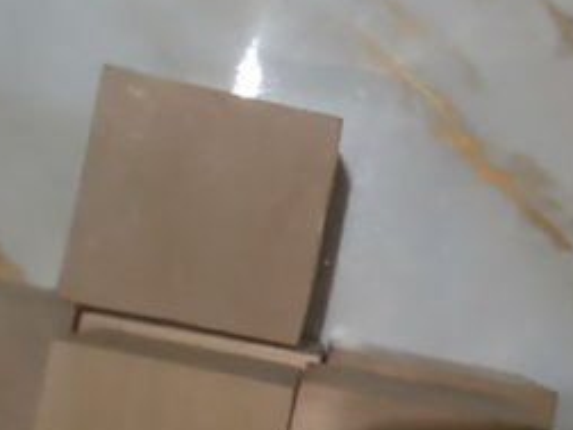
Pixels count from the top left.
For my lab report, what is the width of the block seen at <194, 237> in cm?
About 5.9 cm
How far off is the block seen at <194, 237> from whoever took this picture in cm?
About 24.6 cm
